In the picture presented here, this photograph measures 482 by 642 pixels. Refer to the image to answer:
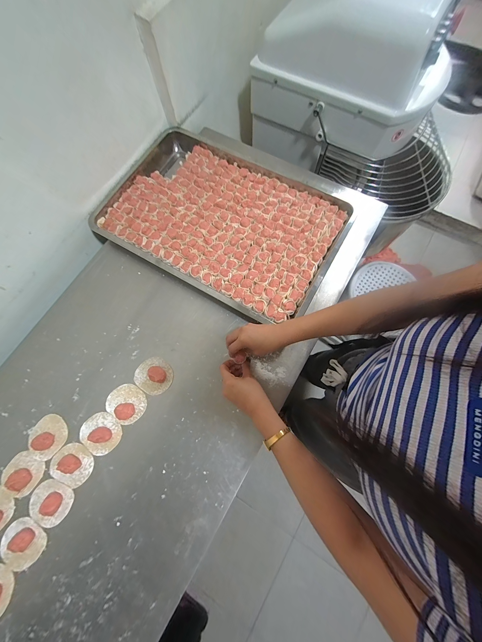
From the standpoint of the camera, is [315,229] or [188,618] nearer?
[315,229]

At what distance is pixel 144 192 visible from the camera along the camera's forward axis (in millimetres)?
615

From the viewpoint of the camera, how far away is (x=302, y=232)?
567 mm

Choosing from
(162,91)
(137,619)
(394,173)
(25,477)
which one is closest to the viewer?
(137,619)

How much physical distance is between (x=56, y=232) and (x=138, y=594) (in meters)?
0.752

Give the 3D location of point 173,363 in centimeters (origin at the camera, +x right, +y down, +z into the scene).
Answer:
(-15.5, 9.8, 52.2)

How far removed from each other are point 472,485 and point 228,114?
3.503ft

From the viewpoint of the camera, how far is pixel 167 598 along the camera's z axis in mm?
410

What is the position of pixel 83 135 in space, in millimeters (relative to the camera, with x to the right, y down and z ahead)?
(-359, -425, 520)

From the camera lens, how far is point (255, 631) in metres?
0.985

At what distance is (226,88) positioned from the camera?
749 mm

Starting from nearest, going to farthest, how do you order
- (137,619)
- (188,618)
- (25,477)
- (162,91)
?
(137,619) → (25,477) → (162,91) → (188,618)

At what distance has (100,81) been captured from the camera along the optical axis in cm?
49.8

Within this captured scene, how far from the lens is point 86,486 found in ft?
1.515

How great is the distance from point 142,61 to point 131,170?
226 mm

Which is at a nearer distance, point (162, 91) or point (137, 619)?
point (137, 619)

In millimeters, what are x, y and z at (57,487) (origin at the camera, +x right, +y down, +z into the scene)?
(-371, 338, 461)

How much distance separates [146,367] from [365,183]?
2.930ft

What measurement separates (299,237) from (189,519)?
0.650 m

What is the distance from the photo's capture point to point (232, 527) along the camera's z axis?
1.100 meters

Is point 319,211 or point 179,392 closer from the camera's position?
point 179,392

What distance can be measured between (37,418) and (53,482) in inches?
5.43

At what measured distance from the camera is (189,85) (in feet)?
2.103
